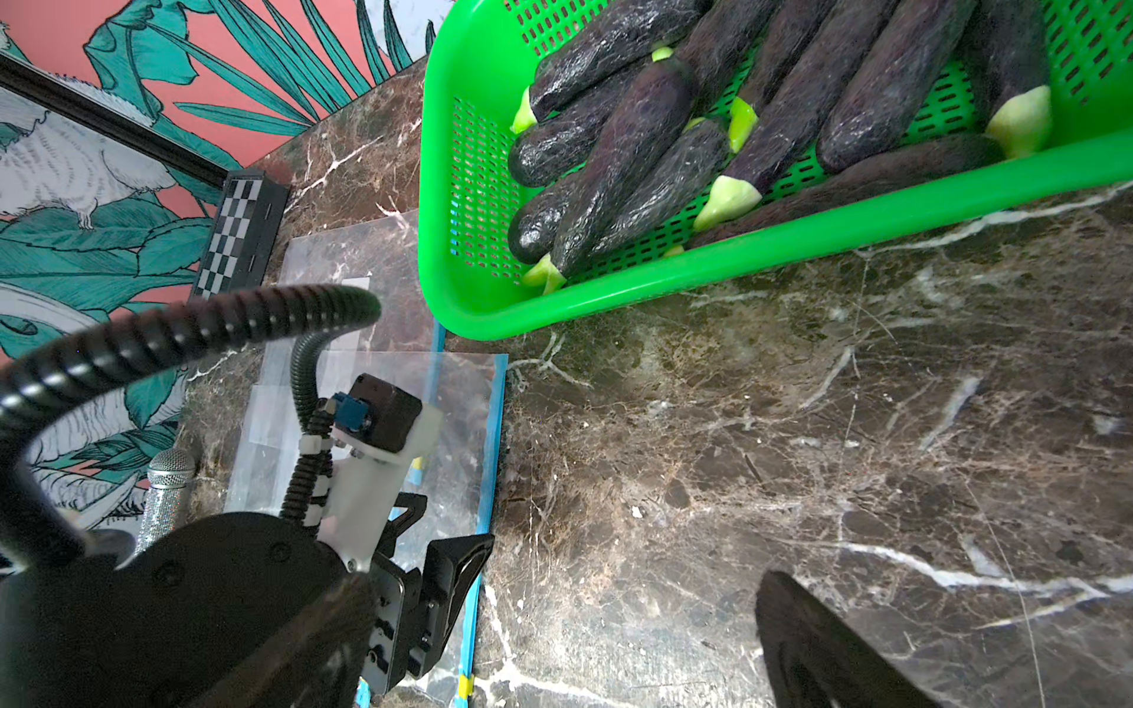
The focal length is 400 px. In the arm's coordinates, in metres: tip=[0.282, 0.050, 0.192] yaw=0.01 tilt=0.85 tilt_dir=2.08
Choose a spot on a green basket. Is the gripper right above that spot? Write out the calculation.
Green basket: at (497, 35)
Spot straight below the gripper: (700, 522)
Offset right in the image ~ -0.111 m
Offset up in the image ~ 0.334 m
Image right, in the arm's axes = (cos(yaw), sin(yaw)) = (cos(0.01), sin(0.01)) = (1.000, 0.010)
Image up, in the arm's axes = (-sin(yaw), cos(yaw)) = (-0.010, 1.000)
Move = offset right * image right + offset up * image up = -0.111 * (1.000, 0.010) + 0.334 * (-0.010, 1.000) = (-0.114, 0.333) m
New position = tip + move = (0.282, 0.050) + (-0.114, 0.333) = (0.168, 0.383) m
Length of the move = sqrt((-0.114)**2 + 0.333**2) = 0.352 m
Lined up (within 0.02 m)? 0.352 >= 0.02, so no
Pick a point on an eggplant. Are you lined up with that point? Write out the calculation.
Eggplant: at (887, 92)
Spot straight below the gripper: (700, 522)
Offset right in the image ~ 0.117 m
Offset up in the image ~ 0.205 m
Image right, in the arm's axes = (cos(yaw), sin(yaw)) = (cos(0.01), sin(0.01)) = (1.000, 0.010)
Image up, in the arm's axes = (-sin(yaw), cos(yaw)) = (-0.010, 1.000)
Move = offset right * image right + offset up * image up = 0.117 * (1.000, 0.010) + 0.205 * (-0.010, 1.000) = (0.115, 0.206) m
New position = tip + move = (0.282, 0.050) + (0.115, 0.206) = (0.397, 0.256) m
Length of the move = sqrt(0.115**2 + 0.206**2) = 0.236 m
Lined up (within 0.02 m)? 0.236 >= 0.02, so no
